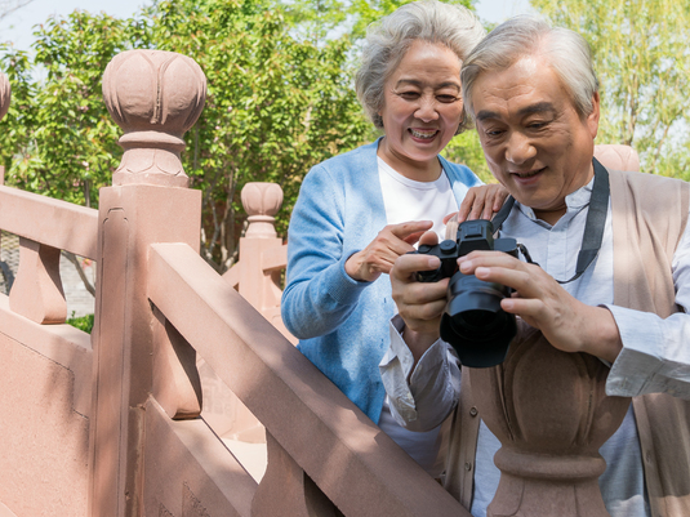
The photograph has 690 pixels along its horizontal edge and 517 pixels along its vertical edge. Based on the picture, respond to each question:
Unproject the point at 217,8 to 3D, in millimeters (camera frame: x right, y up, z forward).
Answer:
(-2098, 4136, 14040)

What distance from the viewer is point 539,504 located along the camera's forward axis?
1.17m

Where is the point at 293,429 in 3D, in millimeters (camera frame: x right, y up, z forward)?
(-100, -340, 1734)

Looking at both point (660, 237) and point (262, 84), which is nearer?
point (660, 237)

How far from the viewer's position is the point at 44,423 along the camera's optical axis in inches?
103

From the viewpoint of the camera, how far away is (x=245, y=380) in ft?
6.15

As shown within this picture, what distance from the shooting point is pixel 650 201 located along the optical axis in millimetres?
1352

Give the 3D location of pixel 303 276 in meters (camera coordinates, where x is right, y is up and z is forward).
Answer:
(-0.09, -0.04, 1.82)

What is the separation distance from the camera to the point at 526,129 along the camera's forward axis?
1318 millimetres

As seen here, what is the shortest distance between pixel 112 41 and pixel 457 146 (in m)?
6.37

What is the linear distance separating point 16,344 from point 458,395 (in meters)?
1.67

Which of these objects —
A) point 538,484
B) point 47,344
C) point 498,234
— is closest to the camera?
point 538,484

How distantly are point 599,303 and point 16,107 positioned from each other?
10646mm

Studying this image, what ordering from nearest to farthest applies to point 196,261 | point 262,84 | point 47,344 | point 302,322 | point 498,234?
point 498,234 → point 302,322 → point 196,261 → point 47,344 → point 262,84

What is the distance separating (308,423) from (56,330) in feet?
3.91

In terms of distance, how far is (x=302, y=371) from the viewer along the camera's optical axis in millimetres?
1786

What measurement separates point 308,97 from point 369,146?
398 inches

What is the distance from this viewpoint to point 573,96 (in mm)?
1308

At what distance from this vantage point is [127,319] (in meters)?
2.22

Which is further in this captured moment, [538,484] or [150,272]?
[150,272]

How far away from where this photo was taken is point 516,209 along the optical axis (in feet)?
4.93

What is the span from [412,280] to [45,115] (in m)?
10.2
